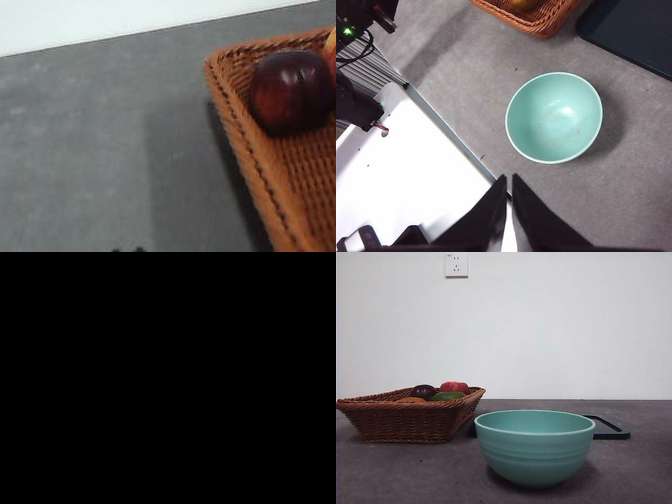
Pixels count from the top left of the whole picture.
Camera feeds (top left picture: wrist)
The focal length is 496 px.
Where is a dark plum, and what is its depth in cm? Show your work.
Location: (290, 89)
Edge pixels: (249, 101), (332, 80)
Size in the image = √((332 − 249)² + (101 − 80)²) = 86 px
Physical size ≈ 6.1 cm
Distance from the camera = focal length × physical size / size in the image = 496 × 6.1 / 86 = 35.2 cm
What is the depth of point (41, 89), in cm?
60.1
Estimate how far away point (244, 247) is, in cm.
30.7
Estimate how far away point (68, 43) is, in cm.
73.1
